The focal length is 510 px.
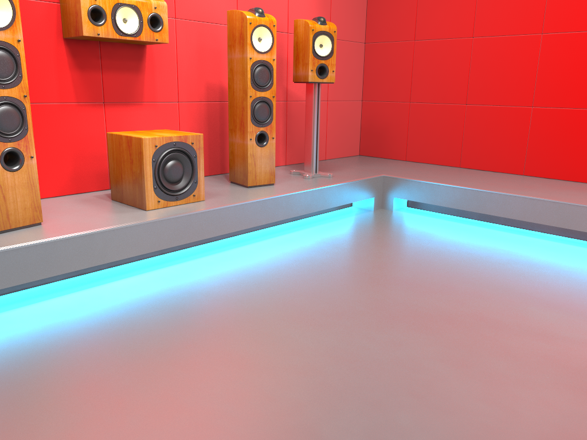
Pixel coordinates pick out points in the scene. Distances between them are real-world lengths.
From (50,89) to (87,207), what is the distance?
2.18ft

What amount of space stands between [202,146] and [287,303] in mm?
1052

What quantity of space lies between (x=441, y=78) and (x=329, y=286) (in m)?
2.56

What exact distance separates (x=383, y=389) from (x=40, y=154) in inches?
85.1

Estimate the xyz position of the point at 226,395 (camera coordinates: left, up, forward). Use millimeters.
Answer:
(190, -499, 1449)

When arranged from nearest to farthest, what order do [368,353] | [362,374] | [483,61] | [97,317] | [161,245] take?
[362,374] → [368,353] → [97,317] → [161,245] → [483,61]

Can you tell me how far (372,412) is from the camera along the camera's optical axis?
138 cm

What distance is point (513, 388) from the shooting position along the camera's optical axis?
151 centimetres

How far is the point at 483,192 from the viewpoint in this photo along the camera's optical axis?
3.21 m

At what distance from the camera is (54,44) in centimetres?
263

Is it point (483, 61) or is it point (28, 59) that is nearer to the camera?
point (28, 59)

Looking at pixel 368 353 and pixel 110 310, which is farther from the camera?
pixel 110 310

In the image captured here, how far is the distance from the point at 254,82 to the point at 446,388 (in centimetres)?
209

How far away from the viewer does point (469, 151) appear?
405 cm

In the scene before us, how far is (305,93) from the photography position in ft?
13.4

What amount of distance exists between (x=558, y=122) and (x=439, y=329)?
242 centimetres

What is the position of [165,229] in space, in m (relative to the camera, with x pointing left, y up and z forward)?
(0.60, -0.04, 2.40)

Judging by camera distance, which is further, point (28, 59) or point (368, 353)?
point (28, 59)

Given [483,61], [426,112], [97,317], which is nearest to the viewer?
[97,317]

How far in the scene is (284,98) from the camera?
392 centimetres

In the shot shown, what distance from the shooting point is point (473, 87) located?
3941 mm

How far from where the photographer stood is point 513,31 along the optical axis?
3.67 meters

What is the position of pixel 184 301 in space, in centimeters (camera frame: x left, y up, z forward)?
(44, -33, 208)
